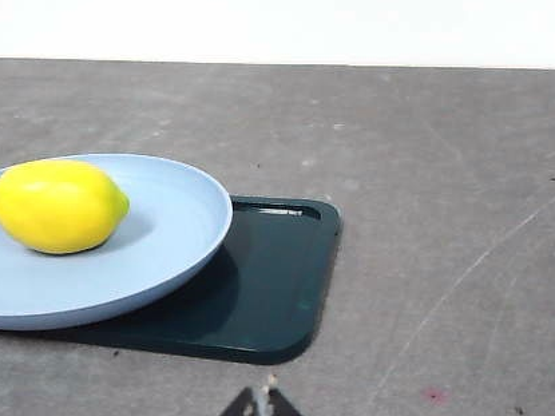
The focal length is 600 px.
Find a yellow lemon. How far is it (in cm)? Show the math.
Location: (54, 205)
Endpoints: (18, 165), (98, 244)
Size in the image = √((98 − 18)² + (244 − 165)²) = 112 px
Physical size ≈ 6.3 cm
Distance from the camera = focal length × physical size ÷ size in the image = 600 × 6.3 ÷ 112 = 33.8 cm
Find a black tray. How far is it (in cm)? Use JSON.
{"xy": [250, 308], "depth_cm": 33.0}
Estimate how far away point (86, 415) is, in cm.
27.8
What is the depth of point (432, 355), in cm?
30.2
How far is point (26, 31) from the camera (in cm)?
76.5
